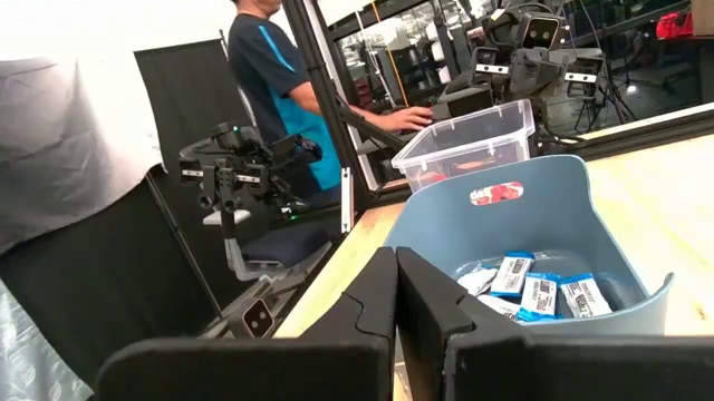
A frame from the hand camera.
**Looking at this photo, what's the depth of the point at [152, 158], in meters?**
2.013 meters, roughly.

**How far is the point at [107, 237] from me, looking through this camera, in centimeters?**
It's 190.6 centimeters away.

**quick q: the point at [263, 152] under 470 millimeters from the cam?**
No

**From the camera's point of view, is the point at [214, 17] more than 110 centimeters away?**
Yes

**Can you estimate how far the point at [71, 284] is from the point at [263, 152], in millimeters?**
It comes to 1556 millimeters.

